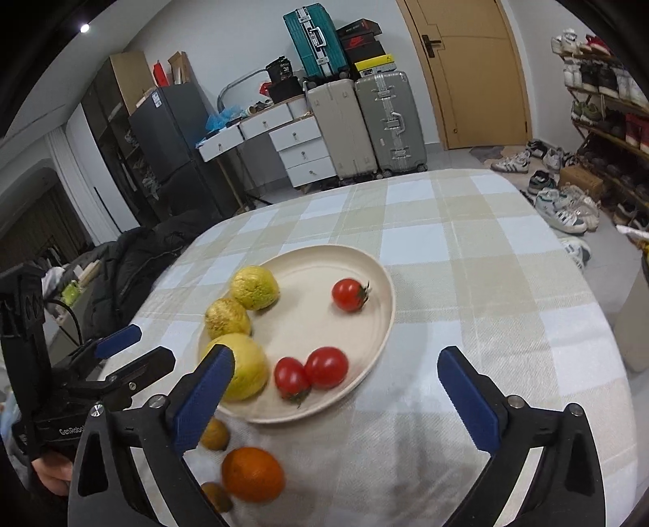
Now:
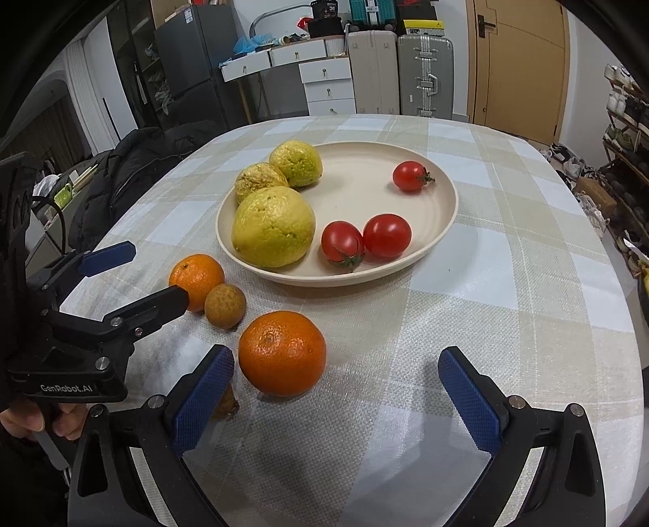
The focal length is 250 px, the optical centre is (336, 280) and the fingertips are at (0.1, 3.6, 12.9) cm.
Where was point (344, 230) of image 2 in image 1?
[289, 367]
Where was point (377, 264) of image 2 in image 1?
[322, 394]
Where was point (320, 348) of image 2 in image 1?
[277, 477]
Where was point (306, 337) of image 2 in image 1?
[264, 470]
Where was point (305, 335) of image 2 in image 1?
[263, 468]
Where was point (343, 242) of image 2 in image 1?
[289, 379]
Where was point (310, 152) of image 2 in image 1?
[263, 276]
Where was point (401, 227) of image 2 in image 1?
[337, 360]
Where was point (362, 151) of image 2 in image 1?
[315, 255]
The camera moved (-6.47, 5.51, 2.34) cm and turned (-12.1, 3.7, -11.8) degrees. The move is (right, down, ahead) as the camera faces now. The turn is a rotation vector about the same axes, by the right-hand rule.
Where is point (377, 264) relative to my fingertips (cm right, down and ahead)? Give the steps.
Match in image 1: (322, 394)
Lens distortion: small
With the camera's turn undone = (322, 394) rotated by (12.1, -3.7, 11.8) degrees = (291, 330)
Disparity in x = 291 - 377 = -86 px
Pixels from centre = 291 - 336 = -45 px
Depth = (focal length * move right - pixels from centre * move ahead) / disparity = (250 * (-6.47) - (-45) * 2.34) / (-86) = (-1617.5 - (-105.3)) / (-86) = -1512.2 / (-86) = 17.6 cm
Right of the camera = (x - centre x) * depth / focal length = (377 - 336) * 17.6 / 250 = 2.9 cm
Down from the camera = (y - centre y) * depth / focal length = (264 - 280) * 17.6 / 250 = -1.1 cm
From the fingertips = (right, down, depth) - fingertips = (2.9, -1.1, 17.6) - (0.1, 3.6, 12.9) = (2.8, -4.7, 4.7) cm
Would closing now pinch that exact spot? no
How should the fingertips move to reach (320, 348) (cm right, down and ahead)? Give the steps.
Match in image 1: (277, 477)
Lens distortion: too large to triangulate
Estimated depth ~ 12.2 cm
Right of the camera = (x - centre x) * depth / focal length = (320 - 336) * 12.2 / 250 = -0.8 cm
Down from the camera = (y - centre y) * depth / focal length = (348 - 280) * 12.2 / 250 = 3.3 cm
From the fingertips = (right, down, depth) - fingertips = (-0.8, 3.3, 12.2) - (0.1, 3.6, 12.9) = (-0.9, -0.3, -0.7) cm
Would closing now pinch that exact spot? yes
